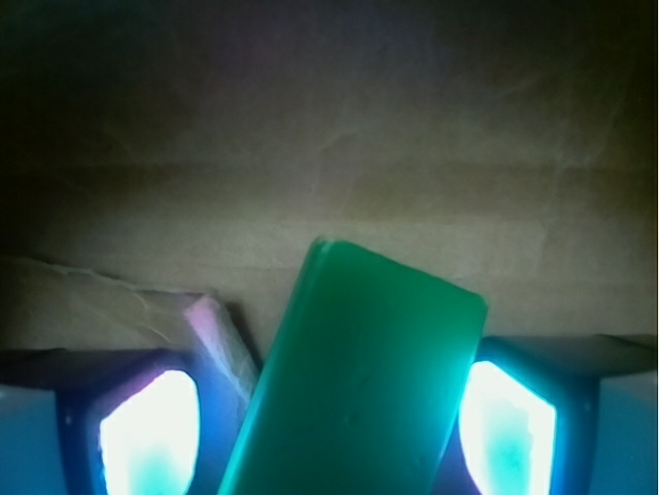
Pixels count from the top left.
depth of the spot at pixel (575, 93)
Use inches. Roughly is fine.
Roughly 3 inches.
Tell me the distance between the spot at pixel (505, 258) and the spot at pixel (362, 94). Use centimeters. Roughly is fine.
About 5 centimeters apart.
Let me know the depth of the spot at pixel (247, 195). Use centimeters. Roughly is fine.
8 centimeters from the camera.
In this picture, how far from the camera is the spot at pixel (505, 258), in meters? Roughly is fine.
Depth: 0.08 meters.
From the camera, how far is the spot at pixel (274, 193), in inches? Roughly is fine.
3 inches from the camera.
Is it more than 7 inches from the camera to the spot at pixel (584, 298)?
No.
